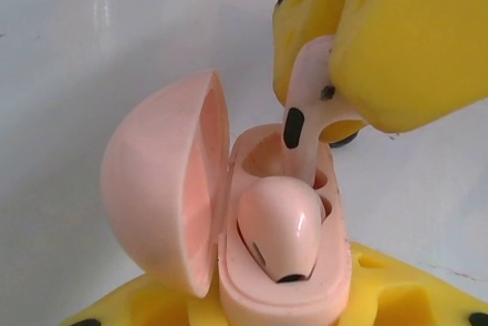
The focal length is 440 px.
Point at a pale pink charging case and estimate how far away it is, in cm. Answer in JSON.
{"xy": [172, 186], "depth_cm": 5.8}
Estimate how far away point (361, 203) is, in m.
0.28
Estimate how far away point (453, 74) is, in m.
0.06
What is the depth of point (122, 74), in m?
0.32
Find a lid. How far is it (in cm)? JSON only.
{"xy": [164, 163], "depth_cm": 6.1}
